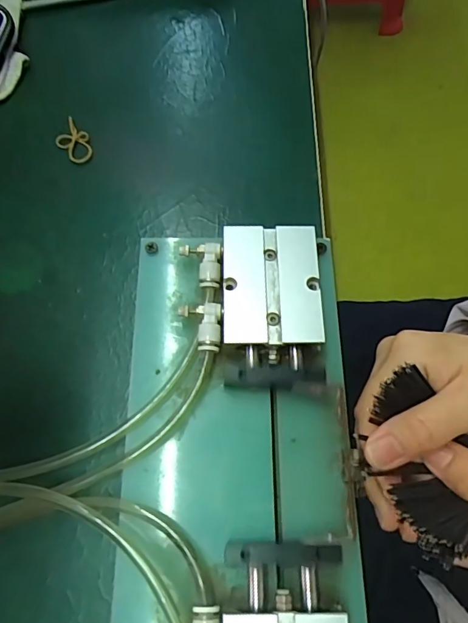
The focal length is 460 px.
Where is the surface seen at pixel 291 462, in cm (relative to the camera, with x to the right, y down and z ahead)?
(3.0, 8.0, 24.1)

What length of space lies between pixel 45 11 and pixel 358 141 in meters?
1.196

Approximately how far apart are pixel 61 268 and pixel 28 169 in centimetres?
8.6

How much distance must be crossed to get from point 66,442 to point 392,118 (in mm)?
1424

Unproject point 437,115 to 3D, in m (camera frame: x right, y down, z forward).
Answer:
(0.618, -0.596, 1.381)

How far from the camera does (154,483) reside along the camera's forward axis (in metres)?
0.235

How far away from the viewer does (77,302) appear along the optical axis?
0.289 m

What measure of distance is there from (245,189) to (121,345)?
135 millimetres

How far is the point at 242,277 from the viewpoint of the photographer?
0.257 m

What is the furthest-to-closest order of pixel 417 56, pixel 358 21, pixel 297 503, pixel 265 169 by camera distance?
pixel 417 56 → pixel 358 21 → pixel 265 169 → pixel 297 503

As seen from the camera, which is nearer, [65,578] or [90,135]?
[65,578]

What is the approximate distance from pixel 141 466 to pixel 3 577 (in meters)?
0.095

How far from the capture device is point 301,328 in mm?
246

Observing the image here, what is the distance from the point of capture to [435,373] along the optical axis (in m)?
0.224

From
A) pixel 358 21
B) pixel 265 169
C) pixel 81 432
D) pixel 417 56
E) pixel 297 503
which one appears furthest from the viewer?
pixel 417 56

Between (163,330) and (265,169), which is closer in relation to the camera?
(163,330)

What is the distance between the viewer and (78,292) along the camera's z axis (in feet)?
0.957

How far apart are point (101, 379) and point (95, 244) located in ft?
0.300

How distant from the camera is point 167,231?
1.001 ft

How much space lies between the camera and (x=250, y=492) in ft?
0.781

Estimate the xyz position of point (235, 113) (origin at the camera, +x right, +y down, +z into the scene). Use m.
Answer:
(0.001, -0.148, 0.341)

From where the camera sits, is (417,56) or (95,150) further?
(417,56)

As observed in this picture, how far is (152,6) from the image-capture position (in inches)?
15.03
